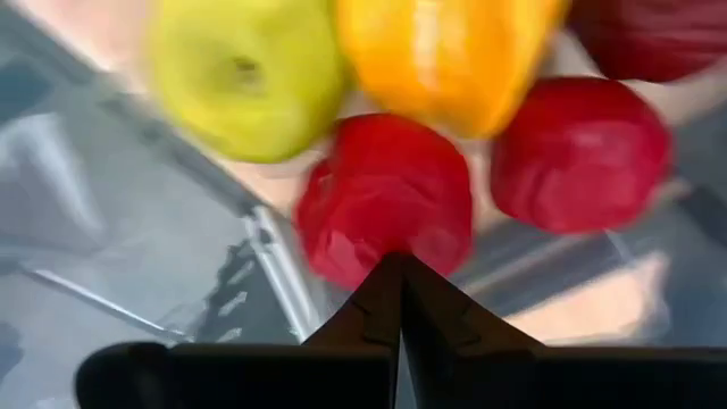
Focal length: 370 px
For my depth test, please say which of the spot at pixel x=173, y=90 and the spot at pixel x=94, y=243 is the farther object. Answer in a sentence.
As for the spot at pixel x=173, y=90 and the spot at pixel x=94, y=243, the farther away is the spot at pixel x=94, y=243.

distance from camera to the spot at pixel x=381, y=96, in inches? Answer in a sentence.
The spot at pixel x=381, y=96 sits 4.6 inches from the camera.

Given the spot at pixel x=335, y=172 and the spot at pixel x=287, y=200, return the one farther from the camera. Answer in a sentence.
Of the pair the spot at pixel x=335, y=172 and the spot at pixel x=287, y=200, the one farther out is the spot at pixel x=287, y=200.

Depth of the spot at pixel x=485, y=102 from the viewer, in inches? Answer in a sentence.
Looking through the camera, the spot at pixel x=485, y=102 is about 4.5 inches away.

Find the depth of the spot at pixel x=26, y=284. I need it in inches. Answer in a sentence.
The distance from the camera to the spot at pixel x=26, y=284 comes out to 10.1 inches.

What's the as-the-crow-flies distance from the spot at pixel x=485, y=102 to the spot at pixel x=173, y=90, in inches? Answer in a sentence.
The vector from the spot at pixel x=485, y=102 to the spot at pixel x=173, y=90 has a length of 3.7 inches.

